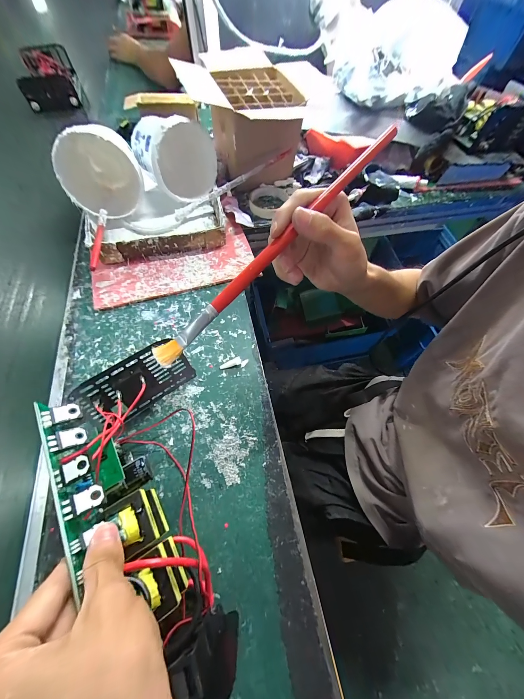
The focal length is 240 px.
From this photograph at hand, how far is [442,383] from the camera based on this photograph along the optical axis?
312 millimetres

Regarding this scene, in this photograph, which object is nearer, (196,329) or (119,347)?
(196,329)

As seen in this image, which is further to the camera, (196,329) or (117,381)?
(117,381)

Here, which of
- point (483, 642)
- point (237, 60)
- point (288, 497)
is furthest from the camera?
point (483, 642)

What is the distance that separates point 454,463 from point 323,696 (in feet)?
0.84

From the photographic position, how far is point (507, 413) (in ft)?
0.68

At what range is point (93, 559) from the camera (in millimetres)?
145

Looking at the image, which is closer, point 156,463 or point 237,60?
point 156,463

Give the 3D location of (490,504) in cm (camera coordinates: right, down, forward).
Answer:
(21.8, 14.7, 23.0)

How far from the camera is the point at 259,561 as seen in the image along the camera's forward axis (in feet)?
0.83

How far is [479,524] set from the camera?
224 mm

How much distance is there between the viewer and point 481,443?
0.788ft

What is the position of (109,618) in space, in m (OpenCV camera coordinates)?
(-0.070, 0.124, 0.111)

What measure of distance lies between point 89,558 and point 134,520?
4.6 cm

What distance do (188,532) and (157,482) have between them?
6.4 cm

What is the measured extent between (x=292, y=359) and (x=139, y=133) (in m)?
0.81

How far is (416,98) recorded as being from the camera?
0.53m

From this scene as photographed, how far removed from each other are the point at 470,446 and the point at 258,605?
0.27 metres

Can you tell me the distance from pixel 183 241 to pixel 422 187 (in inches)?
22.22

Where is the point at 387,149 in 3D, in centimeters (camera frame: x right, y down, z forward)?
(29.5, -46.9, 56.5)

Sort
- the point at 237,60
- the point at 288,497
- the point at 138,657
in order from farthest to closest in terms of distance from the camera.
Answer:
1. the point at 237,60
2. the point at 288,497
3. the point at 138,657

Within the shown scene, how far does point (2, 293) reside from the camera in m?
1.31

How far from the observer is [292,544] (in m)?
0.26
